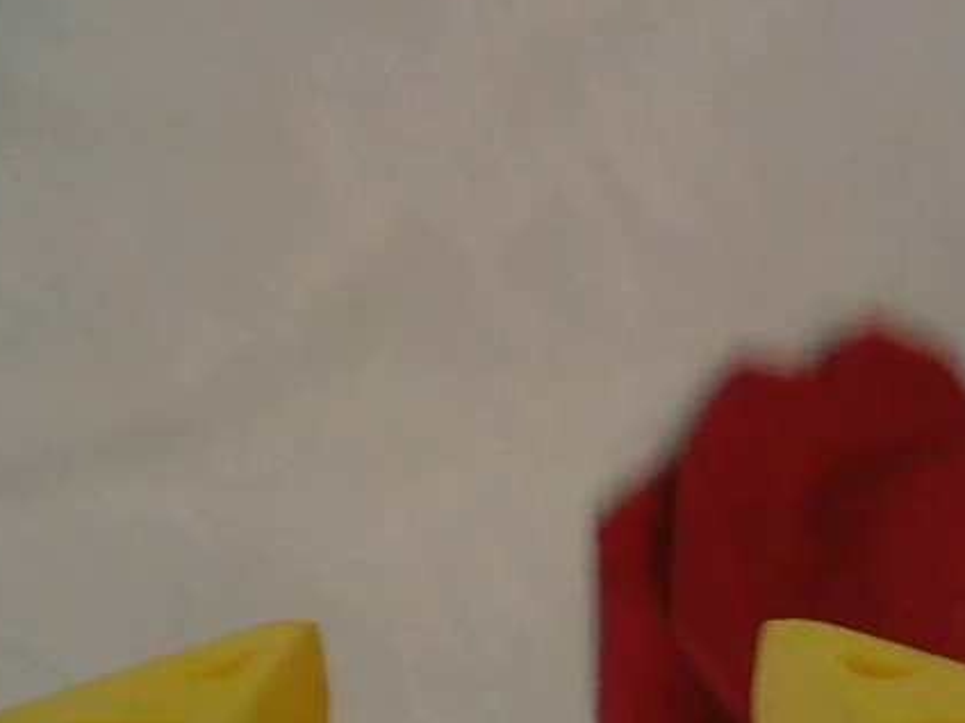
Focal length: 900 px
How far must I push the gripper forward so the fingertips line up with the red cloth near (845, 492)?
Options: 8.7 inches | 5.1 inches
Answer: 8.7 inches
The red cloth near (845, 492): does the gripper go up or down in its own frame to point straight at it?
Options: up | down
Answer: down
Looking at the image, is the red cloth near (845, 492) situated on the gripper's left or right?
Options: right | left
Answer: right
